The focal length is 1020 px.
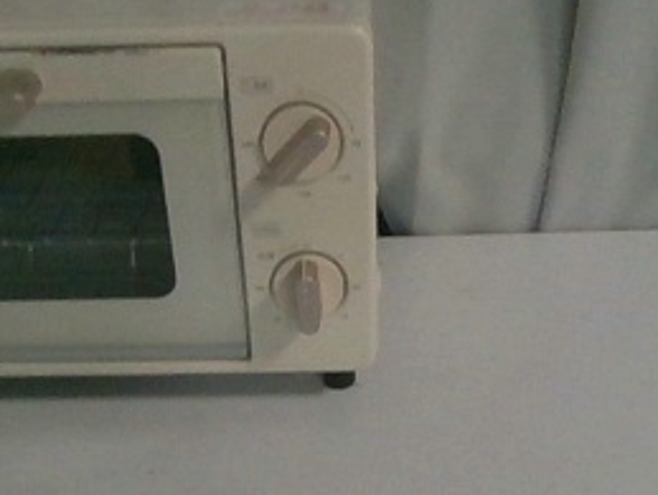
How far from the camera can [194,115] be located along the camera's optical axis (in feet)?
1.429

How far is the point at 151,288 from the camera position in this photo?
48.6 cm

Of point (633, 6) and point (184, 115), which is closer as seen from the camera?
point (184, 115)

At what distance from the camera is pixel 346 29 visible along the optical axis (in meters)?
0.422

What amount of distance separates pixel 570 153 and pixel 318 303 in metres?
0.248

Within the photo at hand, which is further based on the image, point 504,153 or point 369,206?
point 504,153

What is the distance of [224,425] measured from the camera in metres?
0.515

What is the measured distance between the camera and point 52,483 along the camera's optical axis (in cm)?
47.6

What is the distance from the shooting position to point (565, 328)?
59.4 centimetres

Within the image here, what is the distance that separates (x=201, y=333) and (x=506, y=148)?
0.825 ft

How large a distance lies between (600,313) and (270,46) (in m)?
0.289

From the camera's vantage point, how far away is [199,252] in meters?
0.470

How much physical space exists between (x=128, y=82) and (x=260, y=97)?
0.056m

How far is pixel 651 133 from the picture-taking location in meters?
0.634

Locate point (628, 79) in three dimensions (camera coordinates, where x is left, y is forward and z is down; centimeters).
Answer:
(-17.9, 61.1, -10.0)

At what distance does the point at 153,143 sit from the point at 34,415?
6.76 inches

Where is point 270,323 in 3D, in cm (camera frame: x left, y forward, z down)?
(2.8, 48.6, 3.7)

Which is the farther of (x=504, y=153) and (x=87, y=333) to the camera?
(x=504, y=153)

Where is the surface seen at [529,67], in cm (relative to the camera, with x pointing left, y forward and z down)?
(-12.0, 61.5, -10.8)

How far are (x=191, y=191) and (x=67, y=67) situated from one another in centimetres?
7.5

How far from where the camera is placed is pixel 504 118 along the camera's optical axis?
0.631m
